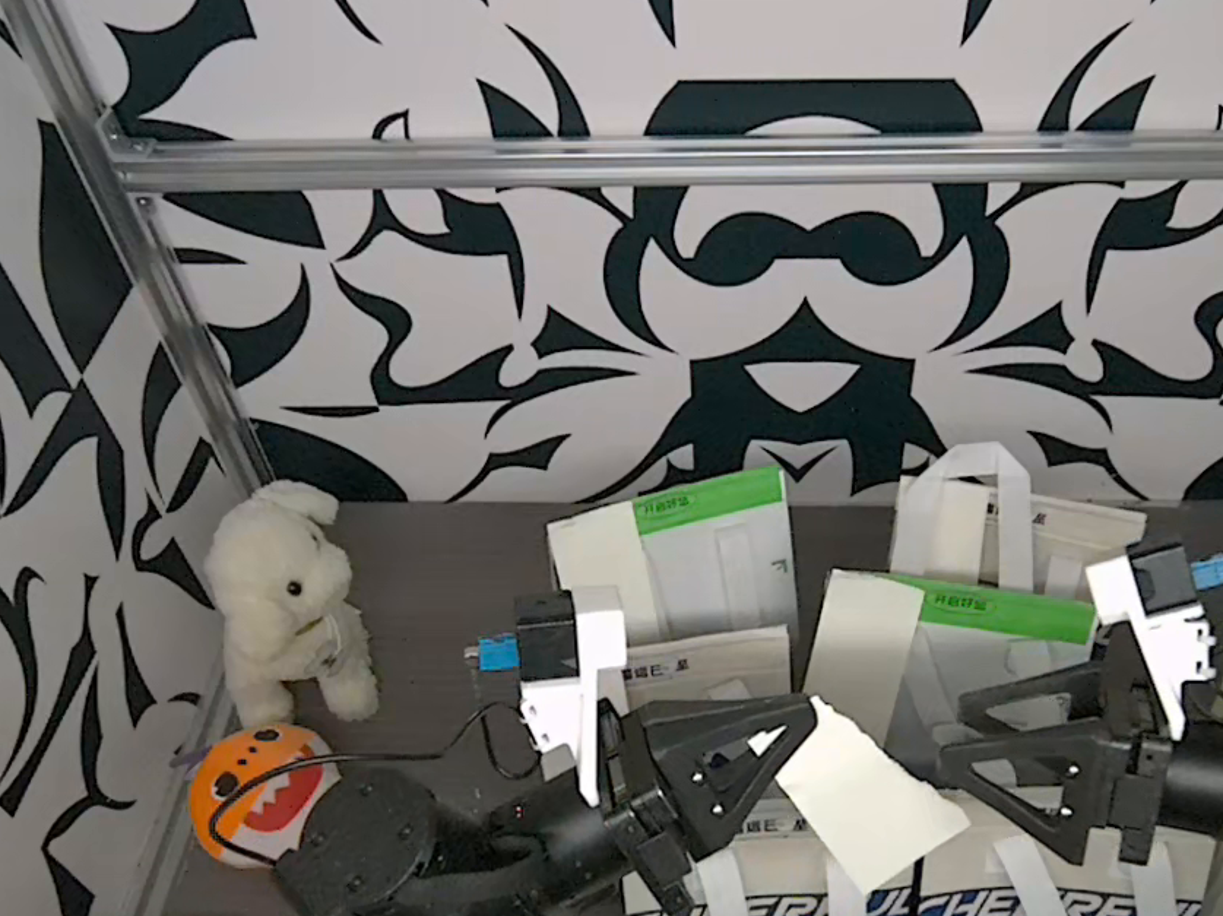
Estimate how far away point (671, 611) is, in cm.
93.0
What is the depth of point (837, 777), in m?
0.532
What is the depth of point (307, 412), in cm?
120.1
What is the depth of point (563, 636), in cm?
46.3
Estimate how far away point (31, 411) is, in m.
0.878
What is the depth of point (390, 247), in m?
1.038
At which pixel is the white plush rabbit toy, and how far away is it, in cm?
(284, 579), 92.8 cm
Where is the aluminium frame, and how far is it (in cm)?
(117, 161), 94.4 cm
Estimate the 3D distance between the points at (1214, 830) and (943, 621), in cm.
32.7
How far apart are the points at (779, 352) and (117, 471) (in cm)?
63.3
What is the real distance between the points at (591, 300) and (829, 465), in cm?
32.6
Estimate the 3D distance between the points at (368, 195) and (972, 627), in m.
0.667
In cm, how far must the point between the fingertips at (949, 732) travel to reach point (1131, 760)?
9.4
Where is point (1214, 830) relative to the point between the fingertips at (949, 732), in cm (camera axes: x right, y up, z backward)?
11.8, -4.2, 4.4
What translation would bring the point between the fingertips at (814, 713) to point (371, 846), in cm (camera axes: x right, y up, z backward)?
-17.9, -4.5, 8.6
